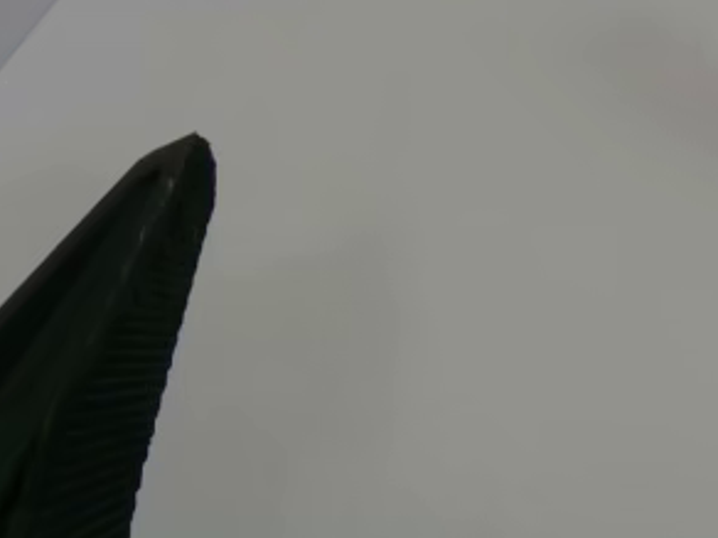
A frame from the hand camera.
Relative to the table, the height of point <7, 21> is eighteen millimetres.
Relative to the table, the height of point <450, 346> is zero millimetres.
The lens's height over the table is two hundred thirty millimetres.
